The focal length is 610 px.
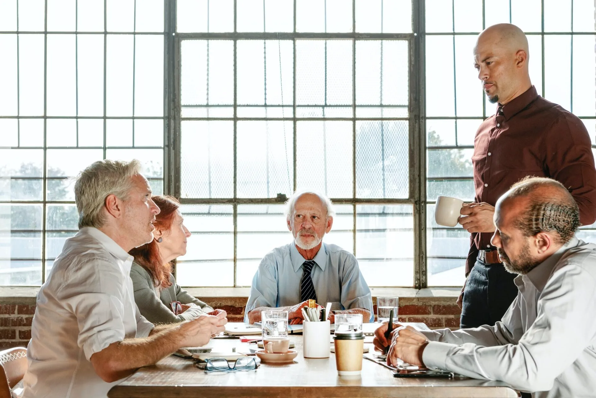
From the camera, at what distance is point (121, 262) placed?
1.89 metres

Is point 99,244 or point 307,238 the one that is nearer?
point 99,244

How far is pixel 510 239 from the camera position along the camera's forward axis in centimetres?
163

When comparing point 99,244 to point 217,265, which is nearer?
point 99,244

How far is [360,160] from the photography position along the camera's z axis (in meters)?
4.23

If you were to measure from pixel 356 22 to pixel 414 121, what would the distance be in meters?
0.80

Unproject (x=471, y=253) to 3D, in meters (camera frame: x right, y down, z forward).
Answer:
(0.75, 0.24, 2.66)

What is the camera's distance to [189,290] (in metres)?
4.13

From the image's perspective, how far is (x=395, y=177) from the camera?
167 inches

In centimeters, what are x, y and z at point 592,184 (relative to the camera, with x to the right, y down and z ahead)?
(108, -5, 226)

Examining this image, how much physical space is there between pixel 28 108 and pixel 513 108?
324cm

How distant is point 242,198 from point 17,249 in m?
1.58

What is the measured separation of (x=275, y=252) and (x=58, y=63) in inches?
87.9

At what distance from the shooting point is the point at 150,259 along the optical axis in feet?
8.46

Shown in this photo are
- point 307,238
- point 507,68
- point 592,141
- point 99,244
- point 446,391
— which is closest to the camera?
point 446,391

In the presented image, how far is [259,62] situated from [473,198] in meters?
1.75

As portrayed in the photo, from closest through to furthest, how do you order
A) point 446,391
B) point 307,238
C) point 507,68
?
point 446,391 → point 507,68 → point 307,238

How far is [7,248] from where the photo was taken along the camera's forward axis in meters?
4.19

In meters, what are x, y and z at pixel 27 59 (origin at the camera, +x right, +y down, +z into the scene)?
(-1.87, -0.96, 4.25)

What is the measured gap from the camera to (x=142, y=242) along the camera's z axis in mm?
2020

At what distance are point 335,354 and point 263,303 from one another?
144 cm

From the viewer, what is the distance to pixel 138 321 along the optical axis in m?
2.07
